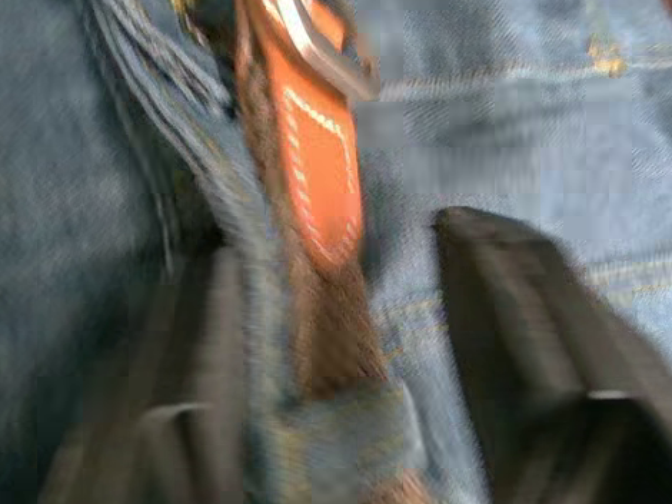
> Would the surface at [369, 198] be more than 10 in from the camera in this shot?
No.
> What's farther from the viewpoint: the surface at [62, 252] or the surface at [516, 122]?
The surface at [516, 122].
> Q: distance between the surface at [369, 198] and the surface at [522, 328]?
About 2.4 in.
